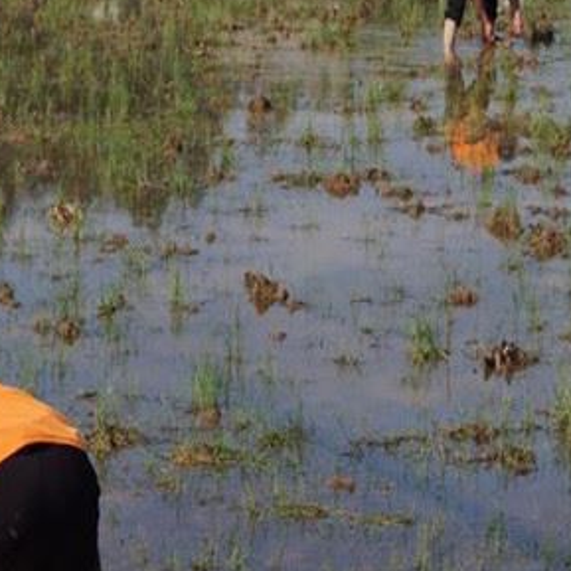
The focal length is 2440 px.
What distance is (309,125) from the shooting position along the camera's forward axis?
41.6 ft

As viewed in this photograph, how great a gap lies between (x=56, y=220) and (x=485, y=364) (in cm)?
262

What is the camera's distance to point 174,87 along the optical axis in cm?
1375

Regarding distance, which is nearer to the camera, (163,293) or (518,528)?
(518,528)

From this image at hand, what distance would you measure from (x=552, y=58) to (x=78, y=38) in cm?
303

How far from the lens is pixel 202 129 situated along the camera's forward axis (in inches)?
492

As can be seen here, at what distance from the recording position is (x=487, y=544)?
21.2 ft

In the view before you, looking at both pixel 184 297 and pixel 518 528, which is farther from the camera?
pixel 184 297

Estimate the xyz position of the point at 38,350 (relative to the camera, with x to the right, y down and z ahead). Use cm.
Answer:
(-83, 22, 813)

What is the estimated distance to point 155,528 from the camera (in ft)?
21.3

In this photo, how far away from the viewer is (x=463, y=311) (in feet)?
29.1

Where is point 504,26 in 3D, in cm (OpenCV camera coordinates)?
(149, -176, 1661)

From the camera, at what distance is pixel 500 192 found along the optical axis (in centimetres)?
1103

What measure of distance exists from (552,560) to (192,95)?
7.42m

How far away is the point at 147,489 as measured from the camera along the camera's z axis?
22.3 ft

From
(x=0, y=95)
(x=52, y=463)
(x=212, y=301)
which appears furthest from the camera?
(x=0, y=95)

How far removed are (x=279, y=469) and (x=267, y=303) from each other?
191 cm

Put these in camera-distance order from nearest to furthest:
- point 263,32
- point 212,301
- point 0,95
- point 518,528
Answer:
point 518,528
point 212,301
point 0,95
point 263,32

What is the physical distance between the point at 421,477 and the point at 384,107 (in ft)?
21.5

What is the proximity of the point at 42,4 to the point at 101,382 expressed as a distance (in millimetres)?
9920

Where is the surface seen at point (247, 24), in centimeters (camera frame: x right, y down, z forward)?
(-25, -178, 1661)

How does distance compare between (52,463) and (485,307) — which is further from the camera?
(485,307)

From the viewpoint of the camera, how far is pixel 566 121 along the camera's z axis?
1291cm
